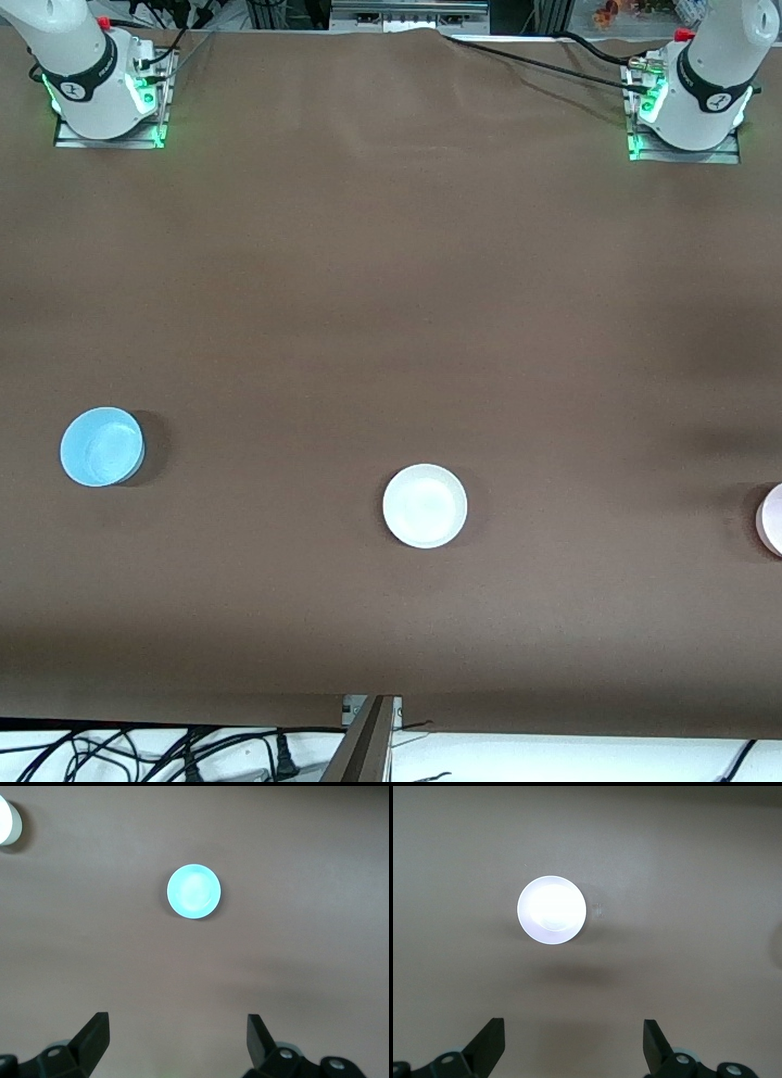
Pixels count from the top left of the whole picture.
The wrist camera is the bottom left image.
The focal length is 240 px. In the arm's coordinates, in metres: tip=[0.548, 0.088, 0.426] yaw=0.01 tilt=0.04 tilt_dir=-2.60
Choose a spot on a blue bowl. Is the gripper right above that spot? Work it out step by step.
Blue bowl: pixel (193, 891)
Spot straight below the gripper: (195, 933)
Error right in the image ≈ -0.004 m
Error up in the image ≈ 0.103 m
Image right, in the arm's axes = (cos(yaw), sin(yaw)) = (cos(0.01), sin(0.01)) = (1.000, 0.010)
Image up, in the arm's axes = (-sin(yaw), cos(yaw)) = (-0.010, 1.000)
Move = error right * image right + error up * image up = -0.004 * (1.000, 0.010) + 0.103 * (-0.010, 1.000) = (-0.005, 0.103) m
New position = tip + move = (0.548, 0.088) + (-0.005, 0.103) = (0.543, 0.191) m
Distance to move = sqrt((-0.005)^2 + 0.103^2) = 0.103 m
Lined up (within 0.02 m)? 0.103 >= 0.02, so no
